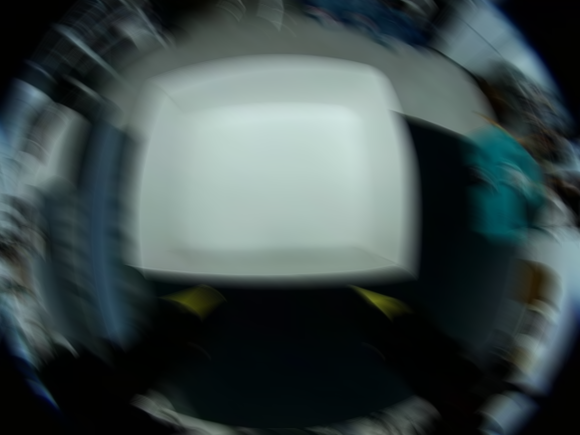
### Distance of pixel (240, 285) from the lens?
I'd estimate 34.8 centimeters.

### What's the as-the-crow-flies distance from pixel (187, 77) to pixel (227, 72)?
roughly 6.9 centimeters

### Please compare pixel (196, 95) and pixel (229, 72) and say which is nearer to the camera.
Looks like pixel (229, 72).

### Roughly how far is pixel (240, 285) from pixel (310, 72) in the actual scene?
39.8 centimeters

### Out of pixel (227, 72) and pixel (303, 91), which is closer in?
Pretty sure it's pixel (227, 72).

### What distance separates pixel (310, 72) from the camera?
The depth is 23.7 centimeters.

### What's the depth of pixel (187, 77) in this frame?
Around 21.2 centimeters.

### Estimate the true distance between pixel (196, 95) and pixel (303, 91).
My estimate is 19.8 centimeters.

